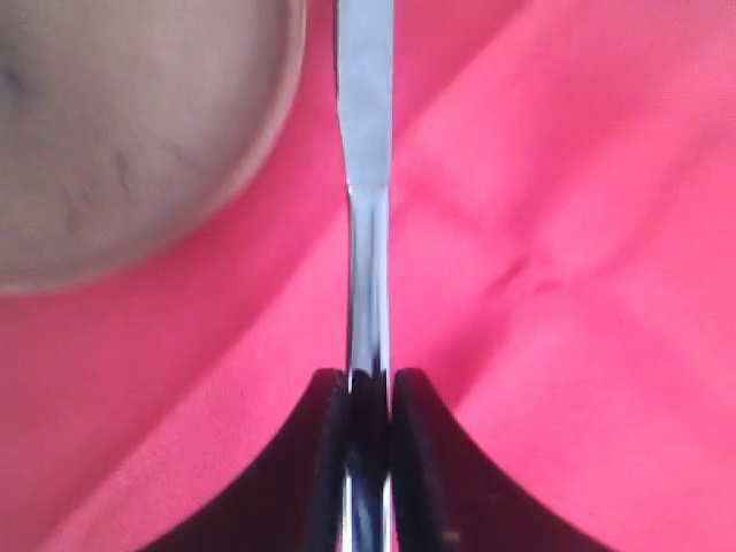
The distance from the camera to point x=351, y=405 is 9.9 centimeters.
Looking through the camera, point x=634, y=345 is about 16.1 centimeters away.
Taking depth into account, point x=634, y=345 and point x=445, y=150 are 7.7 centimeters apart.
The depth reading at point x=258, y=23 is 15.4 centimeters.
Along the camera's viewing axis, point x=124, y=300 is 15.6 centimeters out.
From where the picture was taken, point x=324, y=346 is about 15.7 centimeters away.
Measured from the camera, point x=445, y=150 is 16.0 centimeters away.
